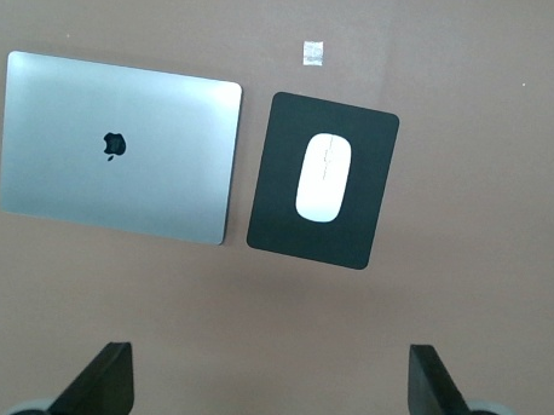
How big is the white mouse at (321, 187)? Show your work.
True size ≈ 11.3 cm
Edges: (315, 220), (332, 134)
Size in the image = √((332 - 315)² + (220 - 134)²) = 88 px
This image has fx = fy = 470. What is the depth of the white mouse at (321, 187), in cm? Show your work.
Depth = focal length × true size / size in the image = 470 × 11.3 / 88 = 60.4 cm
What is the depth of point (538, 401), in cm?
63.4
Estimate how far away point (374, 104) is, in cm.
59.1
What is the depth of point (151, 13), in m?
0.588
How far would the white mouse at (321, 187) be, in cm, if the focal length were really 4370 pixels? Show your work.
Depth = focal length × true size / size in the image = 4370 × 11.3 / 88 = 561.1 cm
